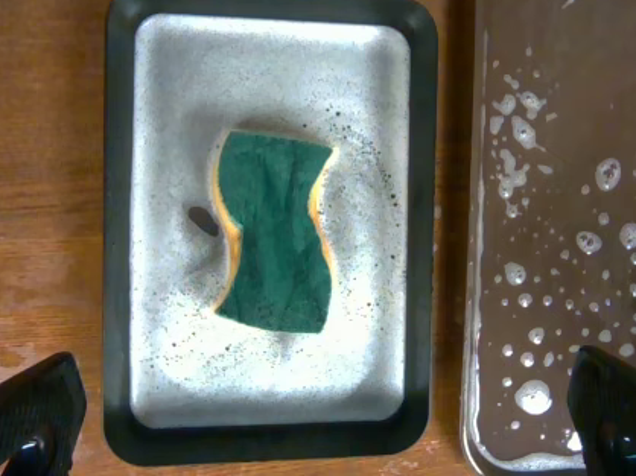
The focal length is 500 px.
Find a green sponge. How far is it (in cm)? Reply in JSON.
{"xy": [270, 166], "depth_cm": 28.6}
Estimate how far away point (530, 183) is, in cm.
34.0
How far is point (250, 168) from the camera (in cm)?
28.3
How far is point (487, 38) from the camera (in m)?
0.33
